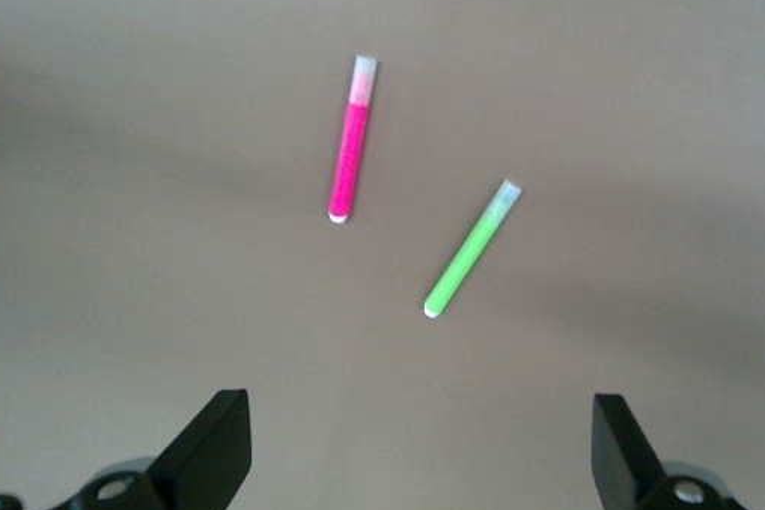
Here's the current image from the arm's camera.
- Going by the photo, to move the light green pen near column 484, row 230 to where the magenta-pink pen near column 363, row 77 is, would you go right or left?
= left
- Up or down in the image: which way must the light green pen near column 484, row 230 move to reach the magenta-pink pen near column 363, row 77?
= up
